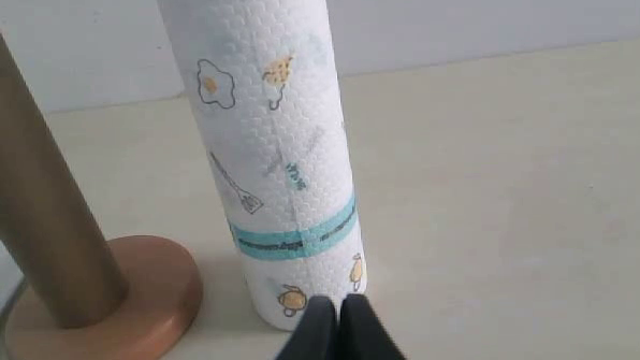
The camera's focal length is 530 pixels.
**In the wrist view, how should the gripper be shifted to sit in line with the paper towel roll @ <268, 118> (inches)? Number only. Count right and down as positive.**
[-1.3, -0.6]

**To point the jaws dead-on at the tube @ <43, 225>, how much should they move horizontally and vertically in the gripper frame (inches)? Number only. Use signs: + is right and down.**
[-6.7, 2.2]

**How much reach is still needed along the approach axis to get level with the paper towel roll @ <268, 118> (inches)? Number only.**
6.2

